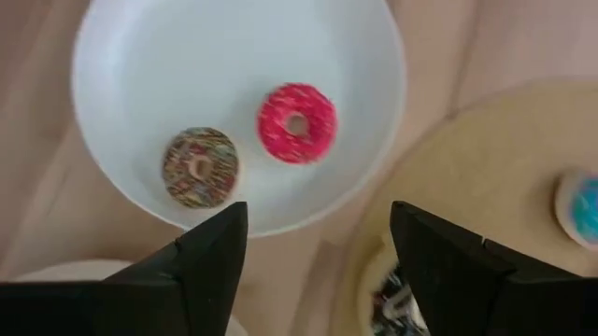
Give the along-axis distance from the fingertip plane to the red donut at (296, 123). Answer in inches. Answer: 3.3 inches.
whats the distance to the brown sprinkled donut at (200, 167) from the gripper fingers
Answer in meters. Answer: 0.097 meters.
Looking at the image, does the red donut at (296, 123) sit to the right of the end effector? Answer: No.
